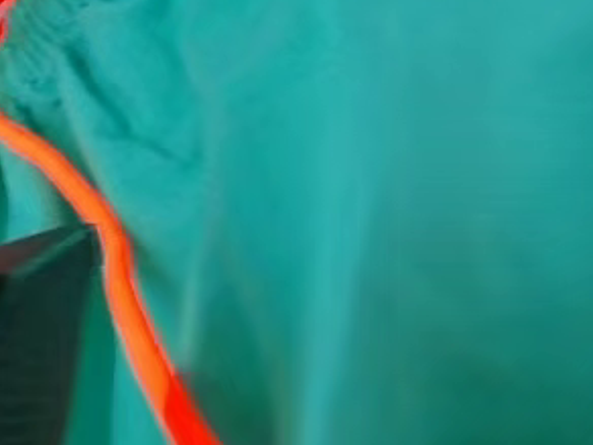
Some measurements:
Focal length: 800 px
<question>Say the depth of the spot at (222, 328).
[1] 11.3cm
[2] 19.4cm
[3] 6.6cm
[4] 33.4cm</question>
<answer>[1] 11.3cm</answer>
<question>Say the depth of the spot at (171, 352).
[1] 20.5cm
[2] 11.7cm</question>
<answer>[2] 11.7cm</answer>
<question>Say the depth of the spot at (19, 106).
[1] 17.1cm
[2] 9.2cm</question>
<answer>[1] 17.1cm</answer>
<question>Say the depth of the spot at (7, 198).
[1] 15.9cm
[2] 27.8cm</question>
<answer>[1] 15.9cm</answer>
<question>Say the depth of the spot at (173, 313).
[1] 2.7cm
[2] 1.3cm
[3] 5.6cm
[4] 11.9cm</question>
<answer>[4] 11.9cm</answer>
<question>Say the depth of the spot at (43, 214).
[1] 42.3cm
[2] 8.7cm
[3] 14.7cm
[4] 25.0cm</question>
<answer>[3] 14.7cm</answer>
